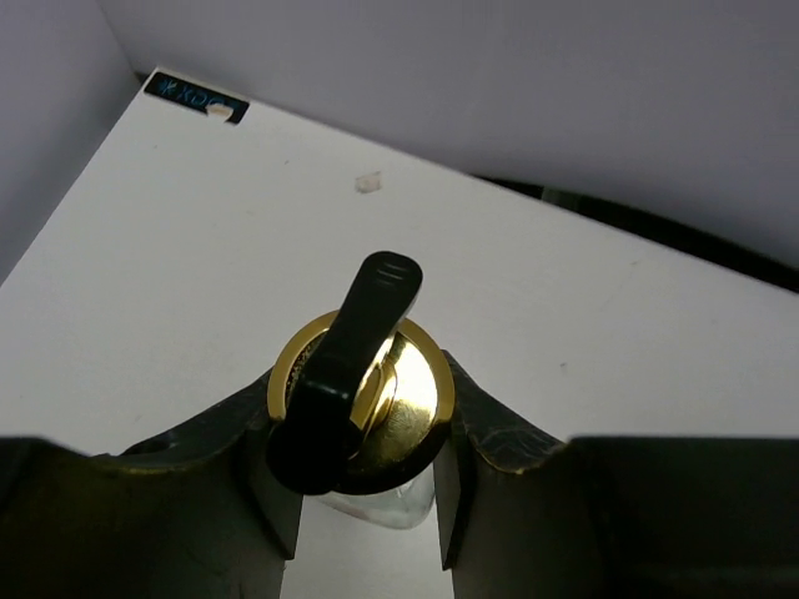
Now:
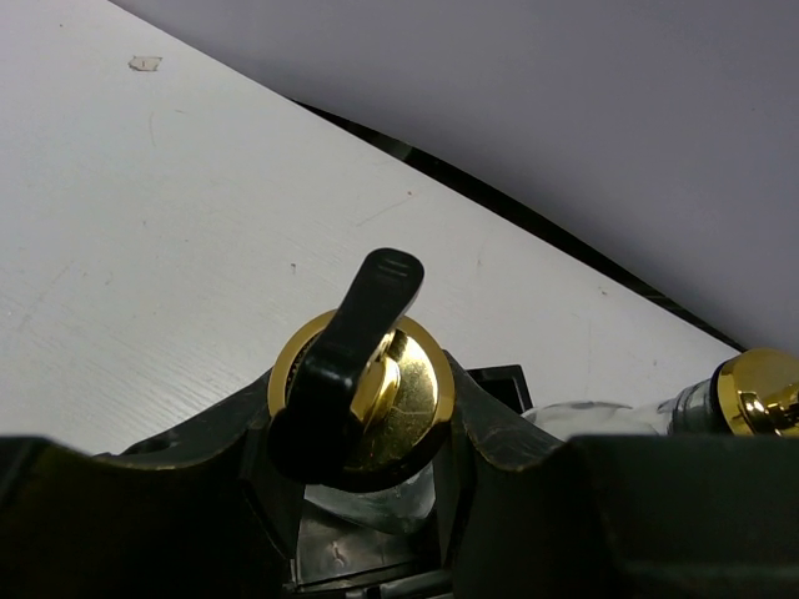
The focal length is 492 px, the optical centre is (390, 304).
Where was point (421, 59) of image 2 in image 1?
[646, 141]
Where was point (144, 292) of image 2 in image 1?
hidden
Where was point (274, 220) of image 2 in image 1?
[533, 323]
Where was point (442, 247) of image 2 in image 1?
[679, 315]
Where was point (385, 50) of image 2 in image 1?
[606, 136]
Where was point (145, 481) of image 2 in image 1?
on the gripper
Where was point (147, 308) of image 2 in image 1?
hidden
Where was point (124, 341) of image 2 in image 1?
hidden
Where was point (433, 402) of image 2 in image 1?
moved
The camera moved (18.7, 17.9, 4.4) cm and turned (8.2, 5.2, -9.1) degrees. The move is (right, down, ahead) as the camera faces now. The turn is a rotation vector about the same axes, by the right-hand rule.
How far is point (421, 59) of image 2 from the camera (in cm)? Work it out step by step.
Same point in image 1: (646, 141)
Lens distortion: small
Corrected for the turn = (646, 141) rotated by (-8.2, -5.2, 9.1) degrees = (601, 257)
Disparity in y = 257 − 59 = 198 px
Pixels from centre = 257 − 304 = -47 px
Depth = (focal length × move down − pixels from centre × move ahead) ÷ disparity = (492 × 17.9 − (-47) × 4.4) ÷ 198 = (8806.8 − (-206.8)) ÷ 198 = 9013.6 ÷ 198 = 45.5 cm
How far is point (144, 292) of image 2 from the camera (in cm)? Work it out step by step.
Same point in image 1: hidden, so can't triangulate
Estimated depth ≈ 37.2 cm
